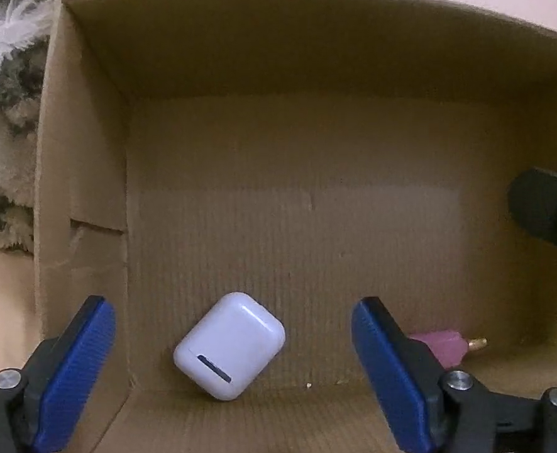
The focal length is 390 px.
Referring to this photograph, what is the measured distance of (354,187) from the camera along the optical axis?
229 mm

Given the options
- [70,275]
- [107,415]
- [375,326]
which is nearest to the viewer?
[375,326]

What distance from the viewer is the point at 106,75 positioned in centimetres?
16.7

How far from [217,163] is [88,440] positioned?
0.526 ft

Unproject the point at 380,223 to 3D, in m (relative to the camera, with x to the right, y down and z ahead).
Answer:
(0.062, -0.001, 0.229)

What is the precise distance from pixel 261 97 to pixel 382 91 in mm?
75

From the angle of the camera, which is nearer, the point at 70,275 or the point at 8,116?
the point at 70,275

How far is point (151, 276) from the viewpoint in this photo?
8.25 inches

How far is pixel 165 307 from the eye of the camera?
0.686ft

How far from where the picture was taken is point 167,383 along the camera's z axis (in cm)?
20.3

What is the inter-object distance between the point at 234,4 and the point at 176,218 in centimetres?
12.4

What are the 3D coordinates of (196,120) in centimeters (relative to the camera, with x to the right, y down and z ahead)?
(-4.8, -6.2, 21.8)

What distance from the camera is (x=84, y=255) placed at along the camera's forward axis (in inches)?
5.68

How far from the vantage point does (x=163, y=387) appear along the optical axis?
0.663ft

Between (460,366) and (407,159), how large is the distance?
137 millimetres

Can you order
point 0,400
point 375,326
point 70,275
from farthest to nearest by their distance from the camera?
1. point 70,275
2. point 375,326
3. point 0,400

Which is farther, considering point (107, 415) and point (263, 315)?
point (263, 315)

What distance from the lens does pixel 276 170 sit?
223 mm

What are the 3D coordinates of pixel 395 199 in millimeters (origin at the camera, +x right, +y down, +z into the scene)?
(73, -16, 231)

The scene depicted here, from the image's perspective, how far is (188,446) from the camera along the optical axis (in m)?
0.146

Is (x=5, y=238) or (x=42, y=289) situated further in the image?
(x=5, y=238)

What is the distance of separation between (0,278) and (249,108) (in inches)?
7.85

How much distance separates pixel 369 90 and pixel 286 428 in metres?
0.193
